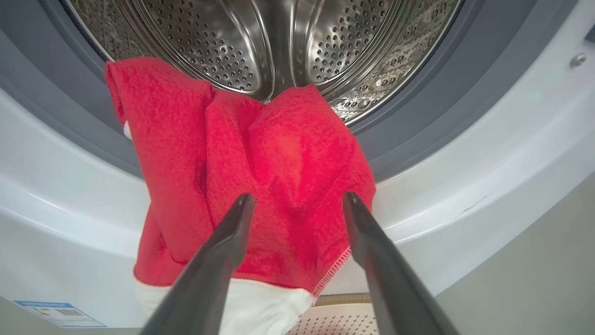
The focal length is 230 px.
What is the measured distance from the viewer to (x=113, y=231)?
228 mm

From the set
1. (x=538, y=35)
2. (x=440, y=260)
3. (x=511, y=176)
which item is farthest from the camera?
(x=440, y=260)

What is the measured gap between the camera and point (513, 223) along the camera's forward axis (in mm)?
221

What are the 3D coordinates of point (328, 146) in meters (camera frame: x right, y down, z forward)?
(0.024, -0.025, 0.176)

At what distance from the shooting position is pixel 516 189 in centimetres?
19.7

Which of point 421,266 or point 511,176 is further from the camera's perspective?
point 421,266

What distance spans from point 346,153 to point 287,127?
0.051 metres

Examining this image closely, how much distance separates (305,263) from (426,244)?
0.147 meters

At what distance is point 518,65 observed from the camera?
14.3cm

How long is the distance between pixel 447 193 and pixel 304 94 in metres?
0.161

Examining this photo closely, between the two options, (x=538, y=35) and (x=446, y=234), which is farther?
(x=446, y=234)

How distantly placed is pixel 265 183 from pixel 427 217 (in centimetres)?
17.2

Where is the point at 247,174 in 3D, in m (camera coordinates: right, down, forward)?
(-0.038, -0.004, 0.169)

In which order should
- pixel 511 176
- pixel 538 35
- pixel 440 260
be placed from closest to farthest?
1. pixel 538 35
2. pixel 511 176
3. pixel 440 260

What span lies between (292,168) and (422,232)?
0.529 feet

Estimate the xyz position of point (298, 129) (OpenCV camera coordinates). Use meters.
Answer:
(0.000, -0.039, 0.178)

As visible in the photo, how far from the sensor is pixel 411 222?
0.781 ft

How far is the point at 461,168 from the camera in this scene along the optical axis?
0.194 metres

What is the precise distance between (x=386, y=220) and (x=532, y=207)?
0.434 ft

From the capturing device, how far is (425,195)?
21.6 centimetres

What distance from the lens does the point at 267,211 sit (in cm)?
17.1

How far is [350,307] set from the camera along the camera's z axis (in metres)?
0.341
